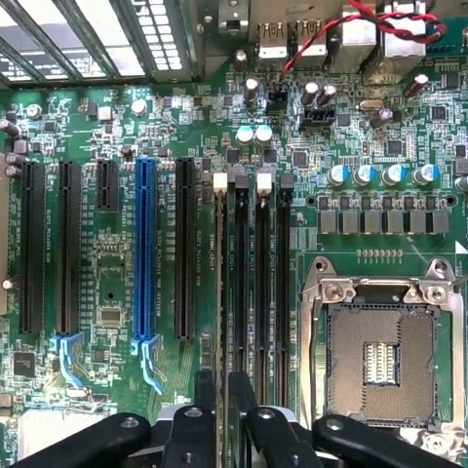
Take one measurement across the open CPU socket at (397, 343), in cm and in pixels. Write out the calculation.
True size ≈ 7.6 cm
Endpoints: (302, 342), (463, 345)
Size in pixels = √((463 - 302)² + (345 - 342)²) = 161 px
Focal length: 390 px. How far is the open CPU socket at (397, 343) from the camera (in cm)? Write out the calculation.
Distance from the camera = focal length · true size / size in pixels = 390 · 7.6 / 161 = 18.4 cm
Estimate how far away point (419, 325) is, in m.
0.184
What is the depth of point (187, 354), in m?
0.197
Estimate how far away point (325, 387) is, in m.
0.188
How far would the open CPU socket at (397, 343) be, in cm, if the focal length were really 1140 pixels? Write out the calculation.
Distance from the camera = focal length · true size / size in pixels = 1140 · 7.6 / 161 = 53.8 cm
